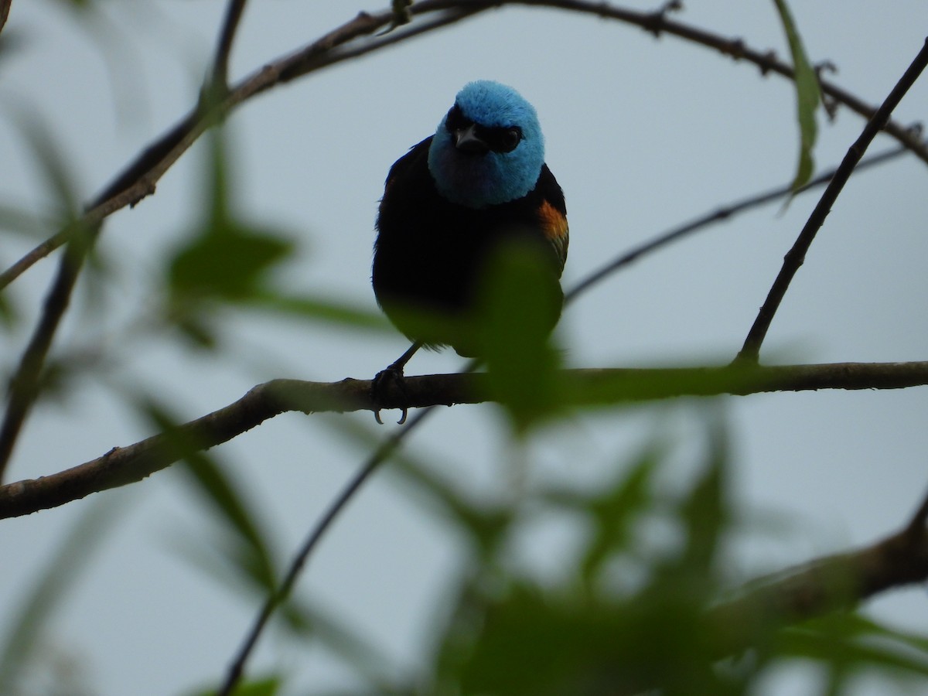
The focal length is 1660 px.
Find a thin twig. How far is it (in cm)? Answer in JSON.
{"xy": [714, 219], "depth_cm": 43.5}
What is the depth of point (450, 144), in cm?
59.0
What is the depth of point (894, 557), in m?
0.392
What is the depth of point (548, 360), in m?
0.268
